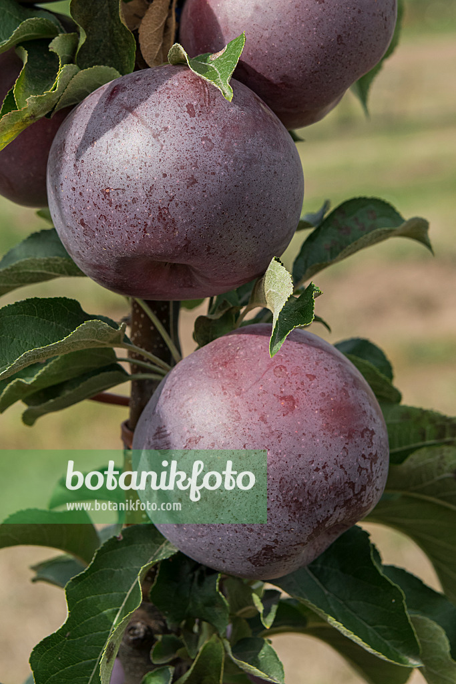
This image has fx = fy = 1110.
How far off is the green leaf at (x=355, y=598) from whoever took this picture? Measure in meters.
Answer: About 0.401 m.
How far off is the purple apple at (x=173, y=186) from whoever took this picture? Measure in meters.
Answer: About 0.338 m.
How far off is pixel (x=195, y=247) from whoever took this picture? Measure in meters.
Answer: About 0.348 m.
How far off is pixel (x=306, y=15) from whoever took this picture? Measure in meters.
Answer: About 0.357 m.
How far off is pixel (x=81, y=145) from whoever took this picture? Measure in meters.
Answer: About 0.348 m.
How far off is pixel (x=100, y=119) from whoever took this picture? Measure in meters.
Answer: About 0.346 m.
